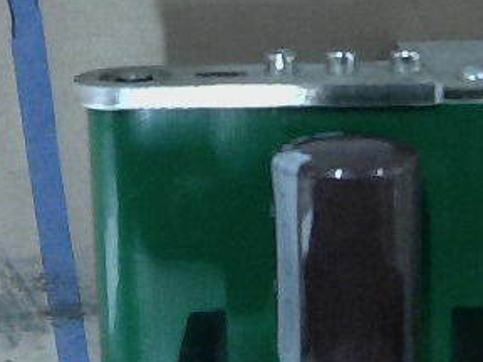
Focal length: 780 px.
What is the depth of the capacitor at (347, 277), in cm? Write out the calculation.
Real span: about 3.0 cm
Edges: (277, 277), (416, 277)
Apparent span = 416 - 277 = 139 px
Distance from the camera = focal length * real span / apparent span = 780 * 3.0 / 139 = 16.8 cm
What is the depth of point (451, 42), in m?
0.239
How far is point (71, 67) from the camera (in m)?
0.240
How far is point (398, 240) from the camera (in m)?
0.163
